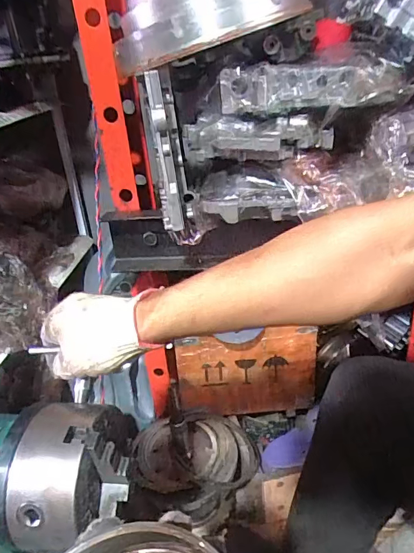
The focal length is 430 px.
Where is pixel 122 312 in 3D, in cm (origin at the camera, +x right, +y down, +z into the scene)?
(-7.9, 3.3, 39.7)

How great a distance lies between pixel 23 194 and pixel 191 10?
0.708m

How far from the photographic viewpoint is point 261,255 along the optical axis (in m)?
0.371

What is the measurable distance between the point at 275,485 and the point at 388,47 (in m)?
0.726

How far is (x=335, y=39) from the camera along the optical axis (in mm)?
562

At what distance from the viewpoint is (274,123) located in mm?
552

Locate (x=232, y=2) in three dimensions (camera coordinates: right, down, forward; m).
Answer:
(0.030, -0.327, 0.510)

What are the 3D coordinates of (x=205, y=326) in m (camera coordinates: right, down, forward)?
(-0.001, 0.045, 0.383)

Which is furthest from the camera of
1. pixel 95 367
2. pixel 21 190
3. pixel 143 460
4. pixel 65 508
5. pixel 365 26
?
pixel 21 190

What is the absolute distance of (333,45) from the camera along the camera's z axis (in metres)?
0.565

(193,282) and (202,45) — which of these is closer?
(193,282)

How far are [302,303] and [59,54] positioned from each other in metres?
0.869

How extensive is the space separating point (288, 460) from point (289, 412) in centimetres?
12.5

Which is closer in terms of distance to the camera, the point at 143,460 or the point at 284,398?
the point at 143,460

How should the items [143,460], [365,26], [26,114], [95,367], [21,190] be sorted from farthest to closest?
[21,190]
[26,114]
[143,460]
[365,26]
[95,367]

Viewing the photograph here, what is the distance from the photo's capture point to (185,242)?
681mm

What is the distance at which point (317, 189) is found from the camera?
546mm

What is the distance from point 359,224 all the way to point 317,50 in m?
0.339

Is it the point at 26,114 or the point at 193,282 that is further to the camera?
the point at 26,114

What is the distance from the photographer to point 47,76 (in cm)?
100.6

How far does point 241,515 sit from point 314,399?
285 millimetres

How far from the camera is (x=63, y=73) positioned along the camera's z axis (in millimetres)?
1113

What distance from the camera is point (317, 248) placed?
13.75 inches
